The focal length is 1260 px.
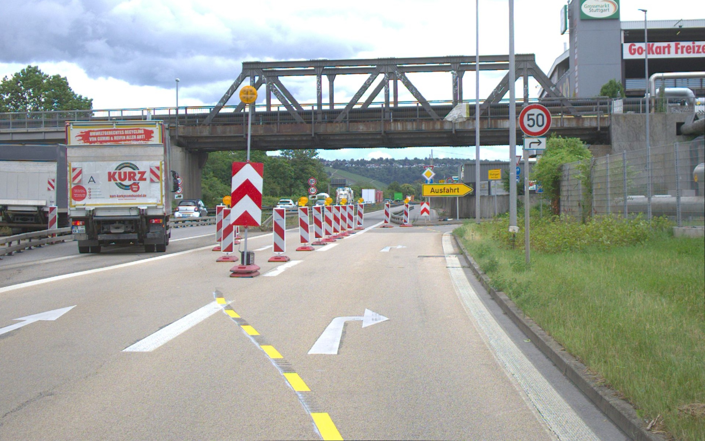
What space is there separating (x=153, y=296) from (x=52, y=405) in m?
9.99

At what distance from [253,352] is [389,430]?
4268 mm

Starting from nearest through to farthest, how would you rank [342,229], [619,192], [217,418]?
[217,418], [619,192], [342,229]

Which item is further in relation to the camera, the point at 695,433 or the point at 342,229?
the point at 342,229

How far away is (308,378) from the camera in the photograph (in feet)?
35.0

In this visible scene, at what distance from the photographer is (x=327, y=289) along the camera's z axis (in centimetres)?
2090

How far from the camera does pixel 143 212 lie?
1286 inches

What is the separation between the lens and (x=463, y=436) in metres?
8.17

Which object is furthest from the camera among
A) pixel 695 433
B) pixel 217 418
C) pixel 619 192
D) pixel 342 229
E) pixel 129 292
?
pixel 342 229

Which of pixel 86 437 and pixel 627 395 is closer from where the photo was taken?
pixel 86 437

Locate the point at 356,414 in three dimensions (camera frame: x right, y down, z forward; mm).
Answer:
(47, 1395, 8906)

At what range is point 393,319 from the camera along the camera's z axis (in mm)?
15991

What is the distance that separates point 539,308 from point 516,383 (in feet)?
15.4

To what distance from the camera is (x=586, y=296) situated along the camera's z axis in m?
16.3

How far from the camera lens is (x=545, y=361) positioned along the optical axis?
471 inches

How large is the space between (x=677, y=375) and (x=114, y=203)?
24.7m

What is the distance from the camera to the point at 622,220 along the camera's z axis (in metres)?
35.2

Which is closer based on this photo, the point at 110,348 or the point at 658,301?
the point at 110,348

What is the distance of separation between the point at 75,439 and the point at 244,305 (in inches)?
385

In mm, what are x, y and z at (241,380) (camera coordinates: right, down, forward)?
(-909, 1366, 10526)

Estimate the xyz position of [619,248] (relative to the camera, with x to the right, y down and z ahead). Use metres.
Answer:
(6.03, 0.73, 28.20)

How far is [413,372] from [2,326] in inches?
231

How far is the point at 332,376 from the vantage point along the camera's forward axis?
1085cm
